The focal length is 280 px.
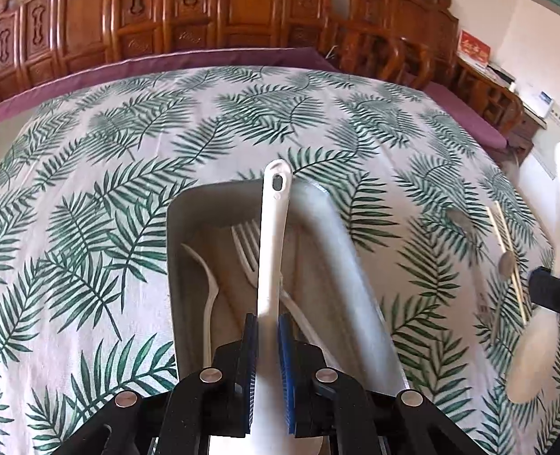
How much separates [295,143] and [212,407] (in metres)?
0.324

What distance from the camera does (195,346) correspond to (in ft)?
0.532

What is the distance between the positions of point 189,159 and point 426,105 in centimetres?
58.5

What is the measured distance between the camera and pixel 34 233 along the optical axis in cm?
20.7

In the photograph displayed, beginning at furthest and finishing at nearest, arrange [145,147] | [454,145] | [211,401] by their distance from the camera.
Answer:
[454,145]
[145,147]
[211,401]

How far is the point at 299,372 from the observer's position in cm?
8.0

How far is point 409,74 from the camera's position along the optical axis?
2.436ft

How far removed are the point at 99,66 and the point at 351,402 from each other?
4.314 ft

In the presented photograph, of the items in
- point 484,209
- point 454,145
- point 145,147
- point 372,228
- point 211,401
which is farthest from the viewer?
point 454,145

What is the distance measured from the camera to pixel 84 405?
0.419 feet

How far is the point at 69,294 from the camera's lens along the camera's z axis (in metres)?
0.178

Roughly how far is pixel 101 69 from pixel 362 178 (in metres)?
1.066

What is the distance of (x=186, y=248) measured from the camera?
195 mm

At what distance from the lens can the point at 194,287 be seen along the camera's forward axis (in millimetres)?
187

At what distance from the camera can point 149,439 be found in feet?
0.178

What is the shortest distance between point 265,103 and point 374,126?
7.15 inches

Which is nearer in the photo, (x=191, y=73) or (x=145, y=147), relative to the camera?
(x=145, y=147)

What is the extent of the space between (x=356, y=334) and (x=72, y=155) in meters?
0.394

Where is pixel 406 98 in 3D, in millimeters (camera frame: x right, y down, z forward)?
(306, -319, 566)

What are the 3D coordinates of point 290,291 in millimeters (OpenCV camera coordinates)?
(9, 50, 213)

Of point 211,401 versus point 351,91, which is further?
point 351,91

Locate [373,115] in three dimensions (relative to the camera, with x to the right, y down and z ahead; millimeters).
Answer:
(169, -205, 450)
